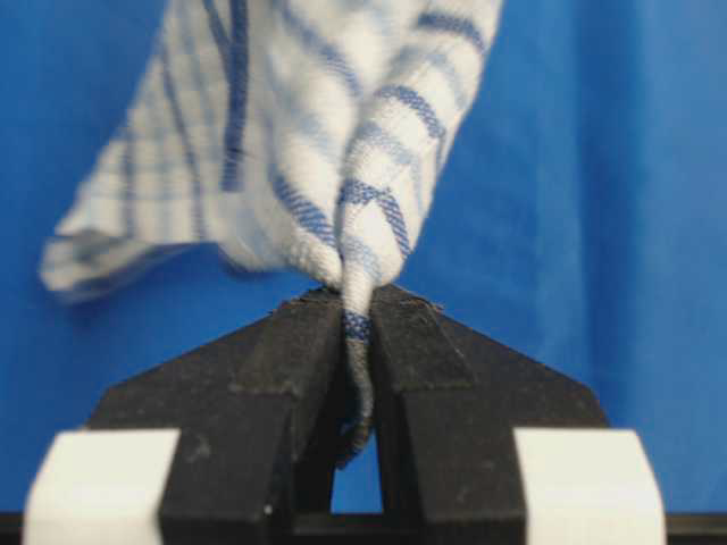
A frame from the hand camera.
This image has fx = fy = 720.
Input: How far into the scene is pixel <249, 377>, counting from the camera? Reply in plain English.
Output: Relative to the camera, pixel <249, 377> sits at a depth of 94 millimetres.
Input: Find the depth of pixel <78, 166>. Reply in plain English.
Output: From the viewpoint of this photo, pixel <78, 166> is 291 millimetres away.
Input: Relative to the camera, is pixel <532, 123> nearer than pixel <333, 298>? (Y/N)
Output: N
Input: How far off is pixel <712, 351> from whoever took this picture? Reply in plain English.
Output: Seen from the camera, pixel <712, 351> lies at a depth of 299 millimetres.
